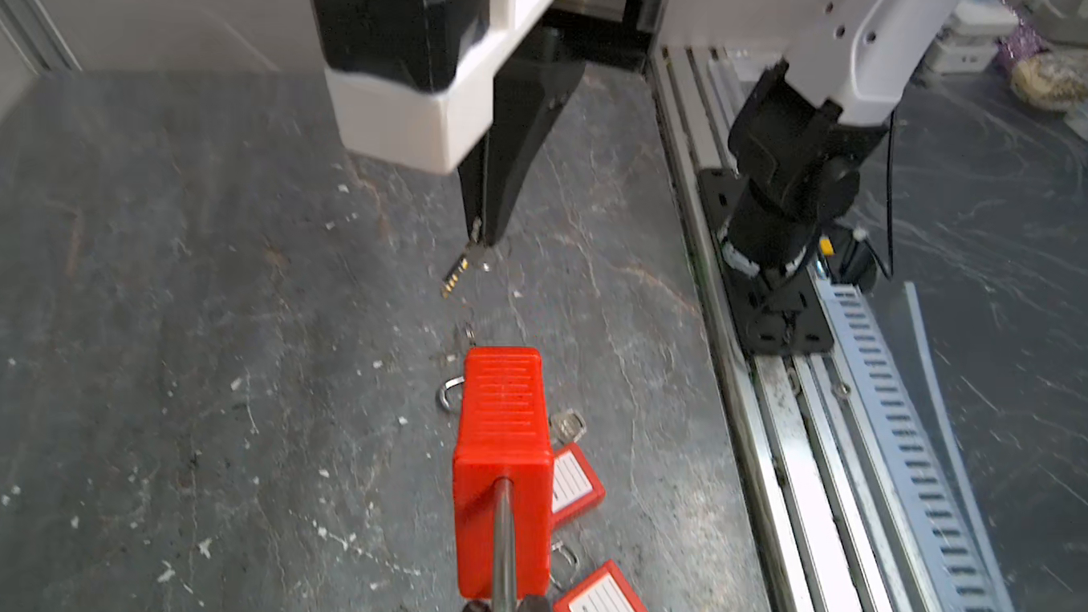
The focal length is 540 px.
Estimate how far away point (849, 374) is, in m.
0.412
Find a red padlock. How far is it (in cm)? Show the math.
Pixel: (505, 431)
Endpoints: (453, 473), (552, 473)
Span in the image = 552 - 453 = 99 px
Real span ≈ 2.0 cm
Distance = focal length * real span / span in the image = 540 * 2.0 / 99 = 10.9 cm
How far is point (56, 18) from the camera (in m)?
0.638
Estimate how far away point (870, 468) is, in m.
0.372
